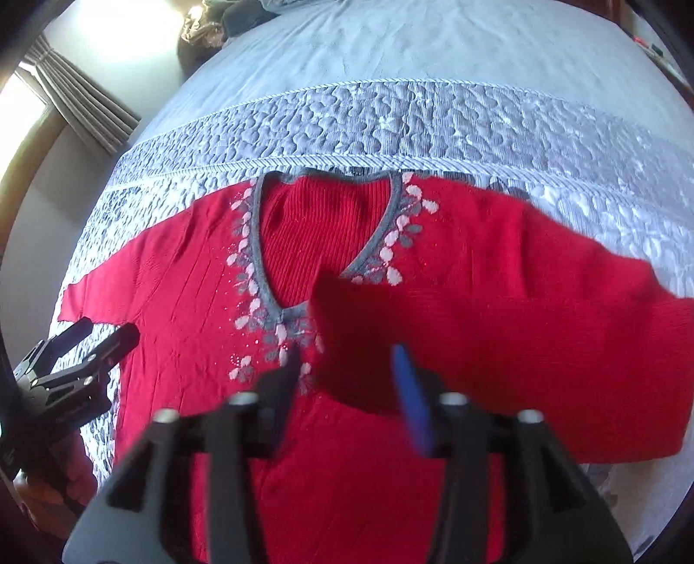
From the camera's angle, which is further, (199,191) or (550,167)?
(199,191)

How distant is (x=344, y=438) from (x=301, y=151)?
0.285m

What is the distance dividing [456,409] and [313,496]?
0.479 feet

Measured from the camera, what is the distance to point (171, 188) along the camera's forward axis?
0.338 m

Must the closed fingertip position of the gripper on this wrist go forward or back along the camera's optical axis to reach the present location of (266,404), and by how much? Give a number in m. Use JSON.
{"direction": "back", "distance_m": 0.053}

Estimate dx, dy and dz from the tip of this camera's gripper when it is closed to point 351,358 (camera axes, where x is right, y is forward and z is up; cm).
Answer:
(0.1, 4.2, -1.2)

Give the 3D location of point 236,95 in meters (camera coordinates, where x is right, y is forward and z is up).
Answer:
(-0.224, 0.398, 0.380)

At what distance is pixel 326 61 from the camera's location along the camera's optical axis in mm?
349

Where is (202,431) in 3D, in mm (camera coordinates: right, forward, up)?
(-45, 64, -45)

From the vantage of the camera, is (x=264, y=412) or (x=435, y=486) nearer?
(x=264, y=412)

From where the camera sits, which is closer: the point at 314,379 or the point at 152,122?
the point at 314,379

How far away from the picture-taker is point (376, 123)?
0.848 ft

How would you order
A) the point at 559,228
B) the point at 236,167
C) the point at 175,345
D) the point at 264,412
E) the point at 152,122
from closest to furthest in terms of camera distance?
the point at 264,412 → the point at 559,228 → the point at 175,345 → the point at 236,167 → the point at 152,122

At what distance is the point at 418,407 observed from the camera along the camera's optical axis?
3.07 inches

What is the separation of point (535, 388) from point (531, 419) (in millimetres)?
93

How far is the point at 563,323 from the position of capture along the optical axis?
0.440ft

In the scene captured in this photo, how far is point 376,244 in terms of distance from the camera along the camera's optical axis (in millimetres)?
205

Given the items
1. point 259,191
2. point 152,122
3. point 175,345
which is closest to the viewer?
point 175,345

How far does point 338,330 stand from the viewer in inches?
7.08

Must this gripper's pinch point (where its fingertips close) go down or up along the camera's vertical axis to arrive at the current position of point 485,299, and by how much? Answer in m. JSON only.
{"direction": "up", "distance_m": 0.027}

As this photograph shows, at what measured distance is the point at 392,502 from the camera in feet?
0.425

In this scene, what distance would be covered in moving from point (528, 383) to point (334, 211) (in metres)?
0.204

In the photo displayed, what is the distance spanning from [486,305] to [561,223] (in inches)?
4.00

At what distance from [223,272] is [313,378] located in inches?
5.61

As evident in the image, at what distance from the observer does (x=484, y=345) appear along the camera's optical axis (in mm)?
151

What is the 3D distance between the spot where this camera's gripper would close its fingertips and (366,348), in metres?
0.044

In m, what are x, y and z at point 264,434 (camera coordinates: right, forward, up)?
(-0.024, 0.065, -0.042)
